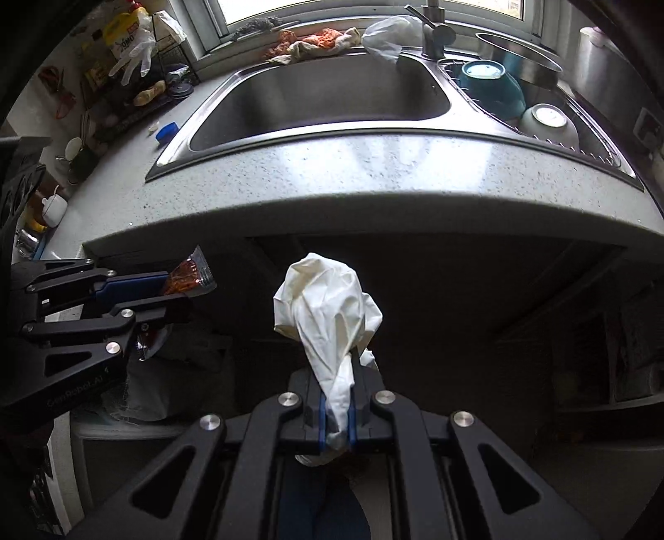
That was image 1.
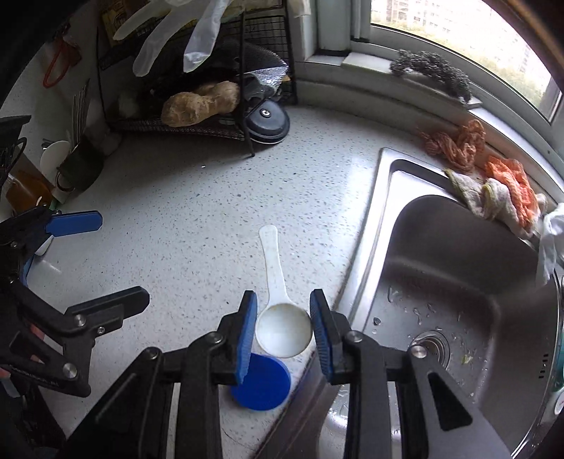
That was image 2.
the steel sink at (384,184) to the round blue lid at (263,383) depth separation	83 mm
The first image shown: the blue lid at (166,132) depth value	296 mm
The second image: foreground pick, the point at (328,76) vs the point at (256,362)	the point at (256,362)
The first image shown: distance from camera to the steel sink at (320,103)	491 mm
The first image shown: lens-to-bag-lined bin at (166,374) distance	560 mm
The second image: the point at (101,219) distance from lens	232 mm
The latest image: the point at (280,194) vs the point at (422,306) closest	the point at (280,194)
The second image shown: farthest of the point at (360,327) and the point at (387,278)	the point at (387,278)
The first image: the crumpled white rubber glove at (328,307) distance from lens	92 mm
